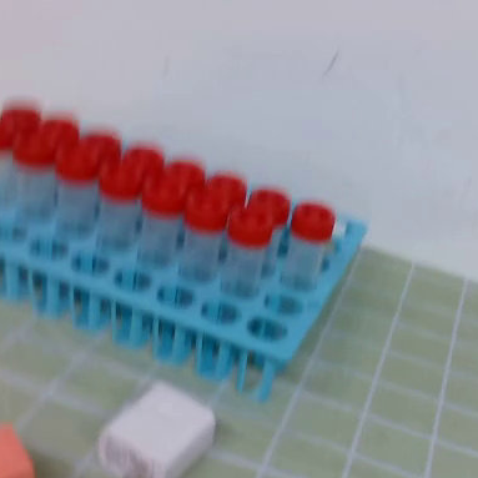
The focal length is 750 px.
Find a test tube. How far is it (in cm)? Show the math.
Position in the image: (312, 219)
Endpoints: (300, 288), (316, 203)
Span in pixels = √((316 - 300)² + (288 - 203)²) = 86 px
Real span ≈ 5.9 cm
Distance = focal length · real span / span in pixels = 750 · 5.9 / 86 = 51.5 cm
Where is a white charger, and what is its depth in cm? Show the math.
Position in the image: (160, 436)
Endpoints: (119, 476), (195, 400)
Span in pixels = √((195 - 119)² + (476 - 400)²) = 107 px
Real span ≈ 6.0 cm
Distance = focal length · real span / span in pixels = 750 · 6.0 / 107 = 42.1 cm
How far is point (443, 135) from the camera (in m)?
0.608
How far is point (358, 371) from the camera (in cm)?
53.7
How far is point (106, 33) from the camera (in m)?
0.660
